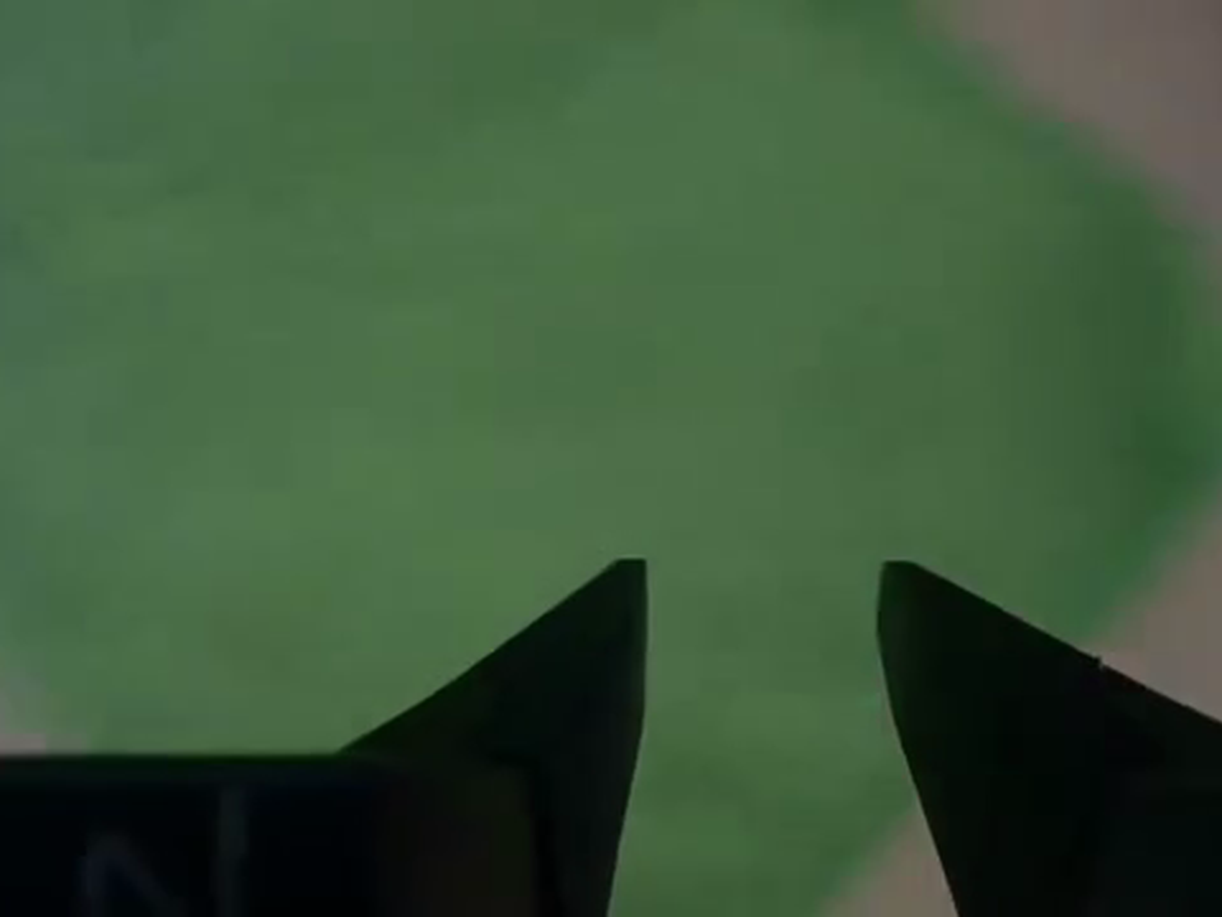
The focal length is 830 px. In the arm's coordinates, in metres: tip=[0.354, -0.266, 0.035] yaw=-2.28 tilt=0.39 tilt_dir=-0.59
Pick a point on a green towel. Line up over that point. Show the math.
Green towel: at (423, 301)
Where the gripper would land: (772, 578)
Error right in the image ≈ -0.063 m
Error up in the image ≈ 0.051 m
Image right, in the arm's axes = (cos(yaw), sin(yaw)) = (cos(-2.28), sin(-2.28)) = (-0.651, -0.759)
Image up, in the arm's axes = (-sin(yaw), cos(yaw)) = (0.759, -0.651)
Move = error right × image right + error up × image up = -0.063 × (-0.651, -0.759) + 0.051 × (0.759, -0.651) = (0.080, 0.015) m
Target = tip + move = (0.354, -0.266) + (0.080, 0.015) = (0.434, -0.251) m
Length of the move = √(0.080² + 0.015²) = 0.081 m
Already lined up (within 0.02 m)? 0.081 ≥ 0.02, so no
